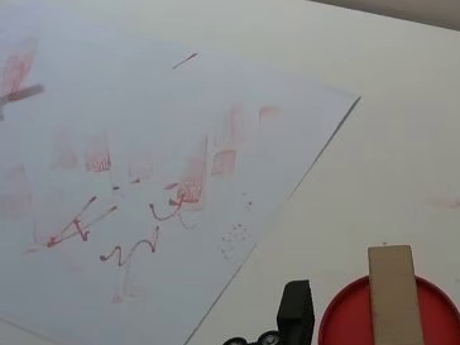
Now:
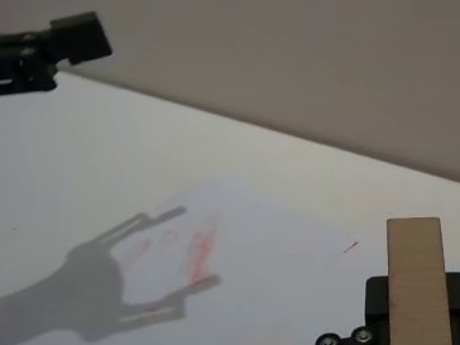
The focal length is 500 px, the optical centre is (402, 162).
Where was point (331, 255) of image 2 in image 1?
[166, 66]
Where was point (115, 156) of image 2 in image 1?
out of view
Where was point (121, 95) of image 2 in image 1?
out of view
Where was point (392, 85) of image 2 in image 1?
out of view
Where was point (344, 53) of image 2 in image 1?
out of view
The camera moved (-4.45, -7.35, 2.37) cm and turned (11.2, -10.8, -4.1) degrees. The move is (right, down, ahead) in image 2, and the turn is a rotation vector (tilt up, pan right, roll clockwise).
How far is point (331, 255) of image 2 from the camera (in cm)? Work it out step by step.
In image 1: (166, 66)
Lens distortion: small
Corrected for the turn = (166, 66) rotated by (-11.2, 10.8, 4.1) degrees = (280, 156)
Parallax in y = 156 - 255 = -99 px
Pixels from centre = 156 - 162 = -6 px
Depth = (focal length · move down - pixels from centre · move ahead) / parallax = (500 · (-7.35) - (-6) · 2.37) / (-99) = (-3675 - (-14.22)) / (-99) = -3660.78 / (-99) = 37.0 cm
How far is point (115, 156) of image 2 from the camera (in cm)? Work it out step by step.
In image 1: out of view, so can't triangulate
Depth by eye ≈ 46.4 cm
